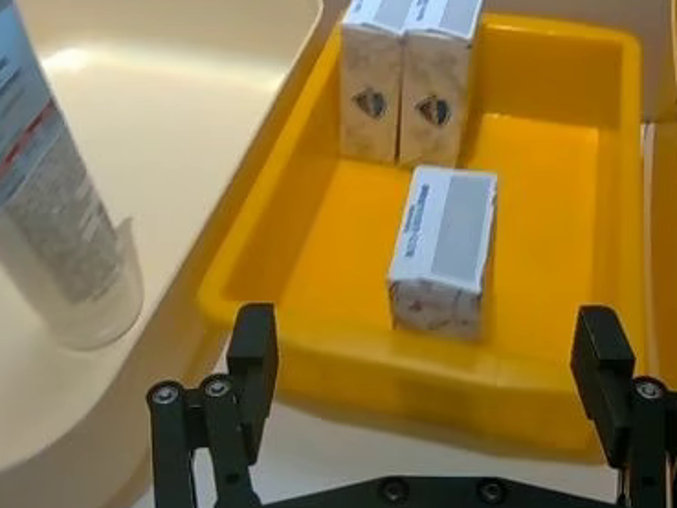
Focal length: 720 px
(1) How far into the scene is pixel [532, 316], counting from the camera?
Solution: Around 37.2 cm.
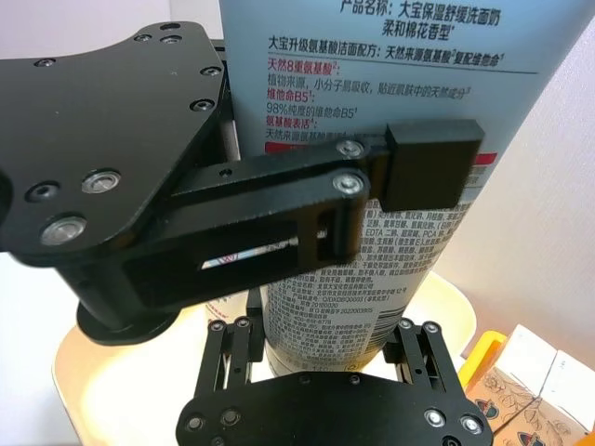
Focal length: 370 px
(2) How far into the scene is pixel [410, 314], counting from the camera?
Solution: Around 44.4 cm.
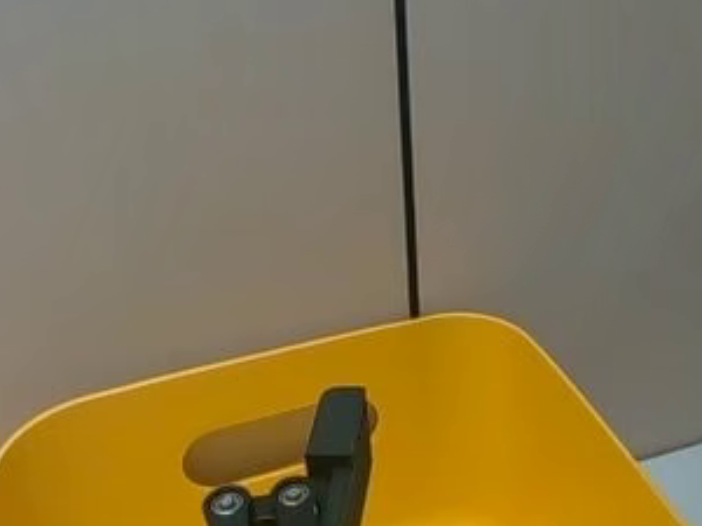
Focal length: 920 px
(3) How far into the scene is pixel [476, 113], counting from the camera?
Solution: Around 34.8 cm.
